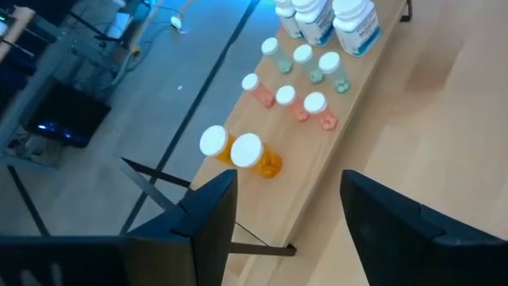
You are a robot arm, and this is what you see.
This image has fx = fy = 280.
[request] Would the test x < width / 2 evaluate to true for the white bottle located at (x=357, y=26)? Return JSON.
[reply] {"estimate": "no"}
[request] Cutting the photo along a vertical line between the white bottle located at (x=357, y=26) and the small medicine bottle located at (x=253, y=155), which half, left or right, would the small medicine bottle located at (x=253, y=155) end up in? Return JSON.
[reply] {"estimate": "left"}
